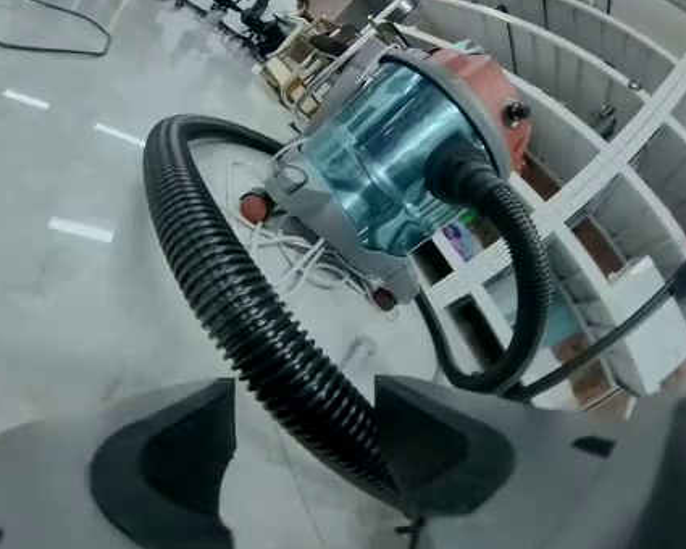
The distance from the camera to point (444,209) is 35.8 cm.
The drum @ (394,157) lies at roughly 31.1 cm from the camera.
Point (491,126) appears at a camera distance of 26.5 cm.
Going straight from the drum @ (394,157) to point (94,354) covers 38.0 cm.
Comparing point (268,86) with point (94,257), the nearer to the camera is point (94,257).
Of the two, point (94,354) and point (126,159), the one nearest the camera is point (94,354).
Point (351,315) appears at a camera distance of 41.2 cm.
